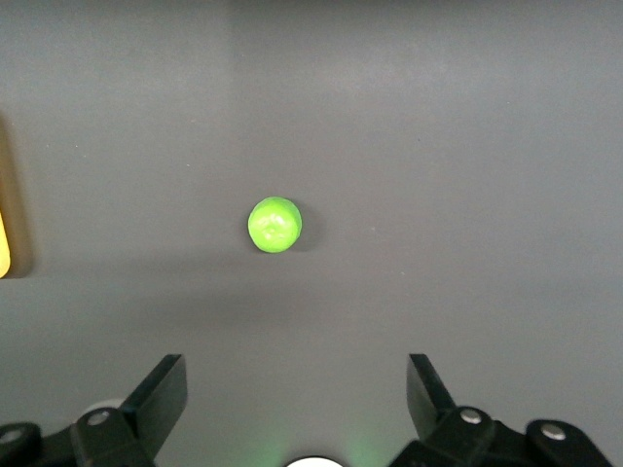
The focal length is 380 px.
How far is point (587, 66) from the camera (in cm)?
51.8
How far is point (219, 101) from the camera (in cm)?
53.2
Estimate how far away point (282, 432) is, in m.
0.671
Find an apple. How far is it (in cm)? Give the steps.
Location: (274, 224)
Edge pixels: (274, 197), (274, 253)
Size in the image = 253 - 197 = 56 px
Real size ~ 8.0 cm
Distance = focal length * real size / size in the image = 380 * 8.0 / 56 = 54.3 cm
